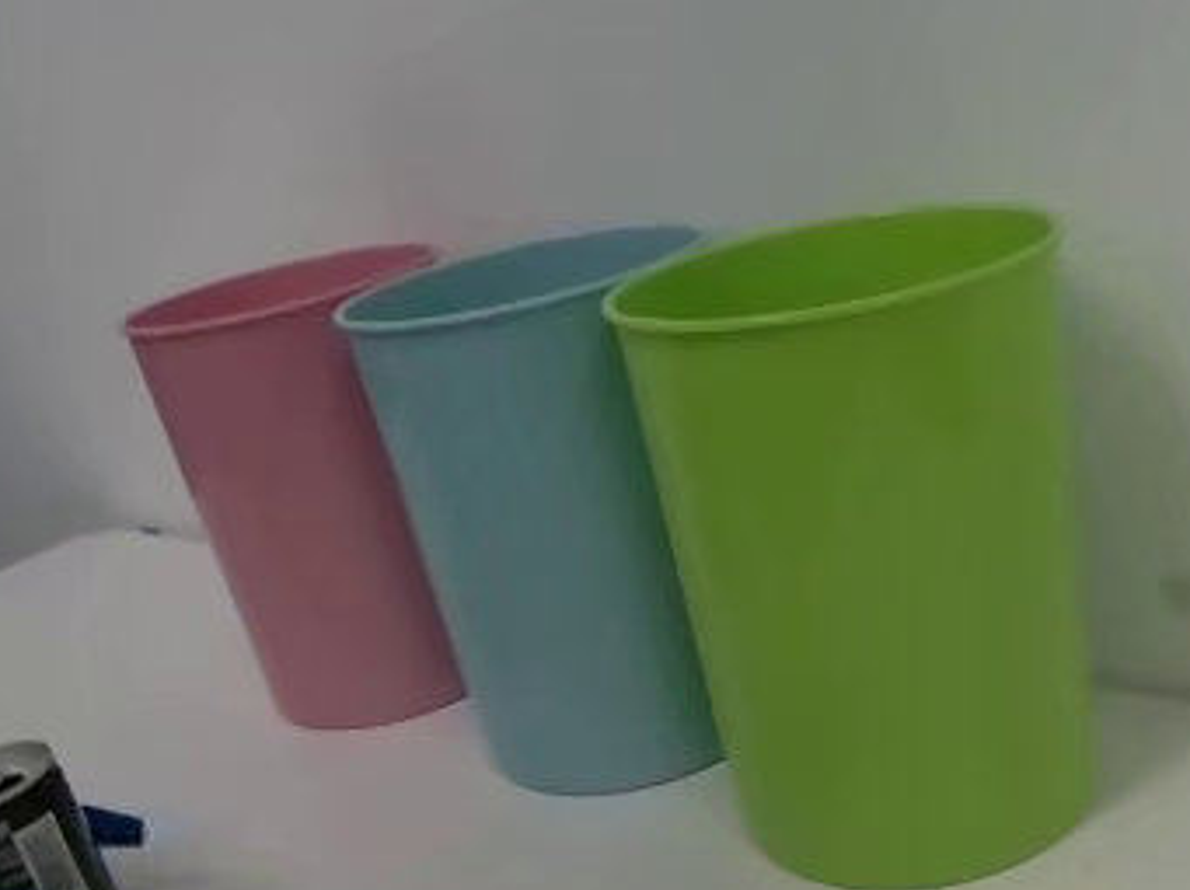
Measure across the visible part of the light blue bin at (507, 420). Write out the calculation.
True span ≈ 25.9 cm
Opposite edges: (515, 251), (537, 788)
Span in the image = sqrt((537 - 515)^2 + (788 - 251)^2) = 537 px
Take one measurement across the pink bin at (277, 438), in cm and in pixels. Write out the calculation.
True span ≈ 26.0 cm
Opposite edges: (279, 266), (308, 723)
Span in the image = sqrt((308 - 279)^2 + (723 - 266)^2) = 458 px
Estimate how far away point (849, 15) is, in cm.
55.3
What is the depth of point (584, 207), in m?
0.680
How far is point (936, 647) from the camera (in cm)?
47.4
